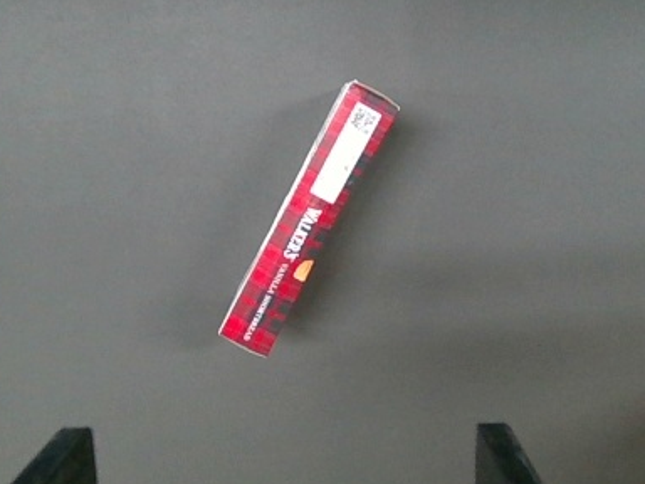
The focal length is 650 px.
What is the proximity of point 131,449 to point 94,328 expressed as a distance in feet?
0.39

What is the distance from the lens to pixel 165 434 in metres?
0.60

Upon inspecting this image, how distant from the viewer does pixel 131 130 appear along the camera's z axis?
544 millimetres

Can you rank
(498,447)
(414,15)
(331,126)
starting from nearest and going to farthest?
1. (498,447)
2. (331,126)
3. (414,15)

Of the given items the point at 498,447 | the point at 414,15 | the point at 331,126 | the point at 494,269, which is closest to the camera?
the point at 498,447

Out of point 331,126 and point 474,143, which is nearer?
point 331,126

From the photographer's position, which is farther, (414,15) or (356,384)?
(356,384)

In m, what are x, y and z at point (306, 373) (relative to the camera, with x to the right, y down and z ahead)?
(-0.014, 0.117, 0.584)

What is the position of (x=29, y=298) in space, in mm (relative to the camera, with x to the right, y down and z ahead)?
(-256, 49, 571)

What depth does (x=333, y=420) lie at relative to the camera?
0.59 meters

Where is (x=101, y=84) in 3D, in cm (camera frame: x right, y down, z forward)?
(-18.3, -13.0, 53.7)

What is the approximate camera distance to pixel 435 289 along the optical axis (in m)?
0.57

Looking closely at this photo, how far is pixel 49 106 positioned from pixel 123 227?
117 mm

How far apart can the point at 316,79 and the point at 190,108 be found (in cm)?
10.7

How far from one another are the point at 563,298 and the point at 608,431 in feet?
0.45

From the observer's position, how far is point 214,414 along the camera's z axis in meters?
0.59

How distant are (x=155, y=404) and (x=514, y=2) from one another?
0.46 m

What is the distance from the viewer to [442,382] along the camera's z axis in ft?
1.93

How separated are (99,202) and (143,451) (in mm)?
230

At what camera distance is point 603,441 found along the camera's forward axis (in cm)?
60.0

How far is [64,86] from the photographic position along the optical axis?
1.762 feet

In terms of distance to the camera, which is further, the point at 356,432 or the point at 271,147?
the point at 356,432

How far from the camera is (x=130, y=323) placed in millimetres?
576
